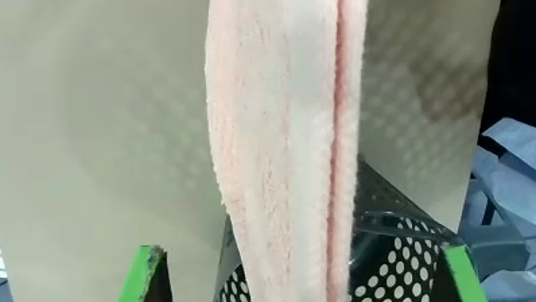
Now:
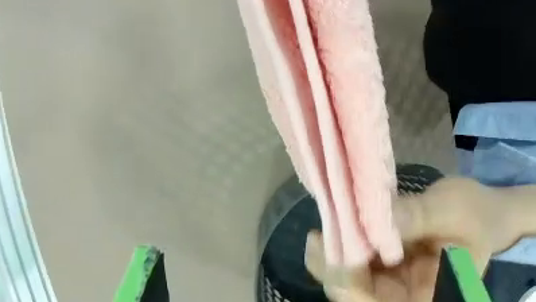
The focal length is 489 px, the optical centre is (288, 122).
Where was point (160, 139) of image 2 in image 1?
[142, 70]
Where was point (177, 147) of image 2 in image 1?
[159, 83]
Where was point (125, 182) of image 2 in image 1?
[91, 110]
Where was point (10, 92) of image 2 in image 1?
out of view
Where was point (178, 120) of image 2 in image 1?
[168, 52]
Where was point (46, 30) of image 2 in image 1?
out of view
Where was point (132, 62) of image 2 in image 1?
out of view
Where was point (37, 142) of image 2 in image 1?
out of view
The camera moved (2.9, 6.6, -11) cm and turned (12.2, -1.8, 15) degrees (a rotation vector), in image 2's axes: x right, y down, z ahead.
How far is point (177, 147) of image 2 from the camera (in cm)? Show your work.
Match in image 1: (159, 83)
Lens distortion: small
Corrected for the turn = (159, 83) rotated by (-12.2, 1.8, -15) degrees = (182, 219)
Disparity in y = 219 - 147 = 72 px
Pixels from centre = 219 - 122 = 97 px
Depth = (focal length × move down - pixels from centre × move ahead) / disparity = (489 × 6.6 - 97 × (-11)) / 72 = (3227.4 - (-1067)) / 72 = 4294.4 / 72 = 59.6 cm
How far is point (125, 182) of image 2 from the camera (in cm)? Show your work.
Match in image 1: (91, 110)
Lens distortion: too large to triangulate
Depth by eye ≈ 59.4 cm
